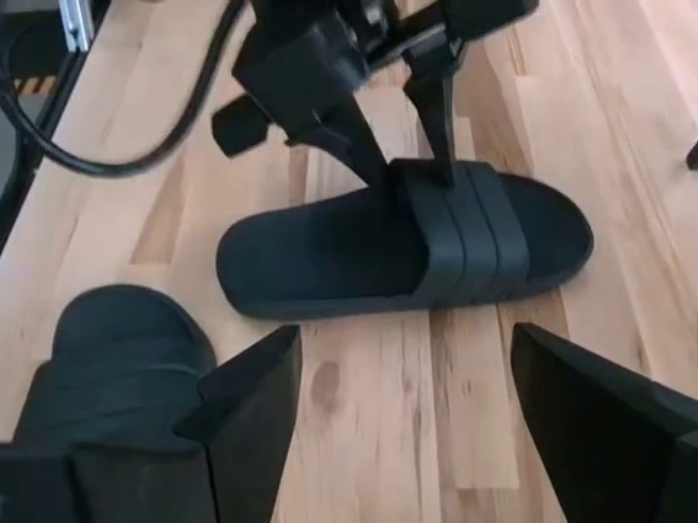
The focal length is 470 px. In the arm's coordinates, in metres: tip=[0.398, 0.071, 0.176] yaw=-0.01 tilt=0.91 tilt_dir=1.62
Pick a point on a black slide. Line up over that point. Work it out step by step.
Black slide: pixel (432, 254)
Going straight down, the gripper lands at: (412, 466)
Gap right in the image ≈ 0.014 m
Gap up in the image ≈ 0.099 m
Image right, in the arm's axes = (cos(yaw), sin(yaw)) = (cos(-0.01), sin(-0.01)) = (1.000, -0.010)
Image up, in the arm's axes = (-sin(yaw), cos(yaw)) = (0.010, 1.000)
Move = gap right * image right + gap up * image up = 0.014 * (1.000, -0.010) + 0.099 * (0.010, 1.000) = (0.015, 0.099) m
Target = tip + move = (0.398, 0.071) + (0.015, 0.099) = (0.413, 0.170) m
Distance to move = sqrt(0.015^2 + 0.099^2) = 0.100 m
Lined up already (within 0.02 m)? 0.100 >= 0.02, so no
